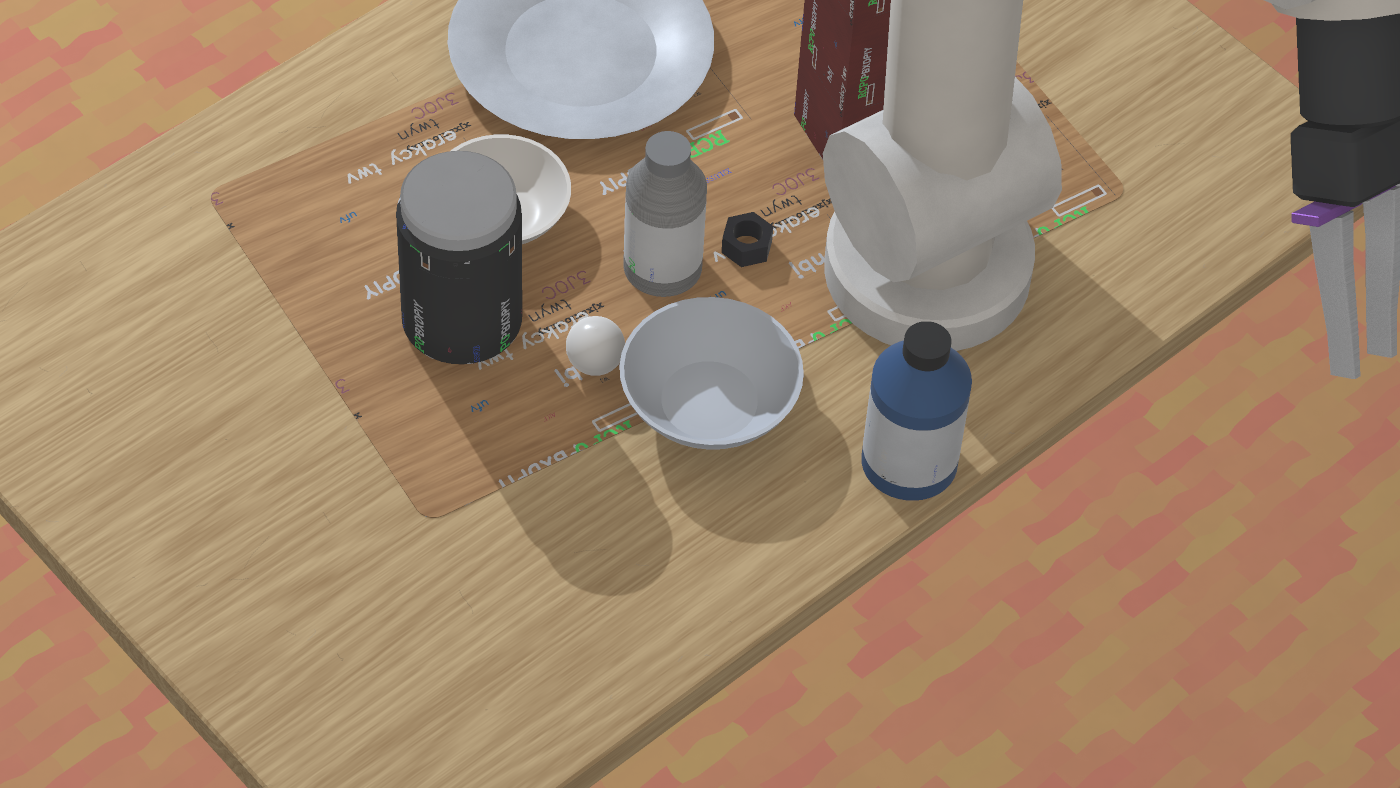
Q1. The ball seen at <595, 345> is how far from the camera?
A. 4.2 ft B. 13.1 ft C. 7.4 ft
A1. C.

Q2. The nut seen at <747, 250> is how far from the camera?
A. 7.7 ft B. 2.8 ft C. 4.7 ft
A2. A.

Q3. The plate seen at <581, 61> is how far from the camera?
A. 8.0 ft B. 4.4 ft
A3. A.

